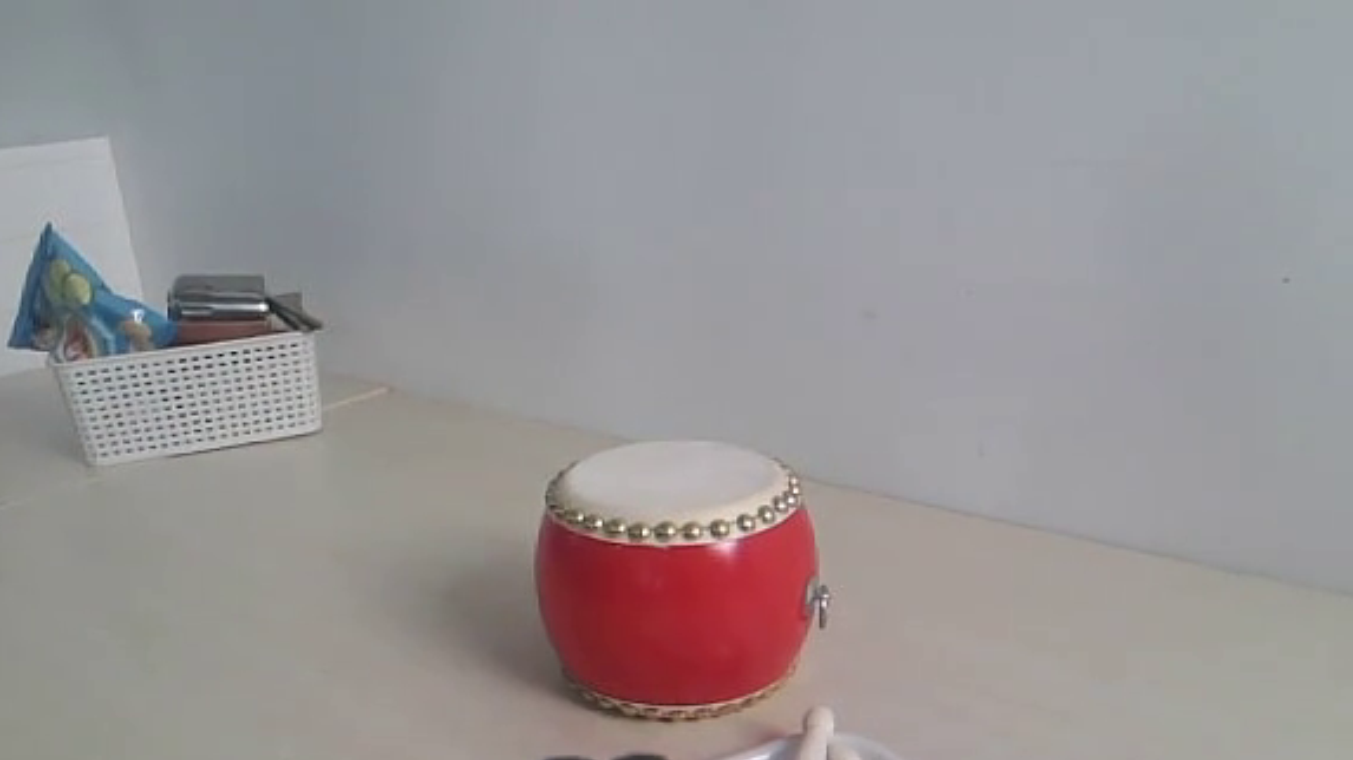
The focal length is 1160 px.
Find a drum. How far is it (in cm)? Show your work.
Position in the image: (683, 595)
Opposite edges: (537, 580), (820, 580)
Size in the image = 820 - 537 = 283 px
True size ≈ 13.5 cm
Distance from the camera = focal length * true size / size in the image = 1160 * 13.5 / 283 = 55.3 cm
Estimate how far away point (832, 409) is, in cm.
81.1
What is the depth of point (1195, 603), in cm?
63.2
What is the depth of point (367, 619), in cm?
68.4
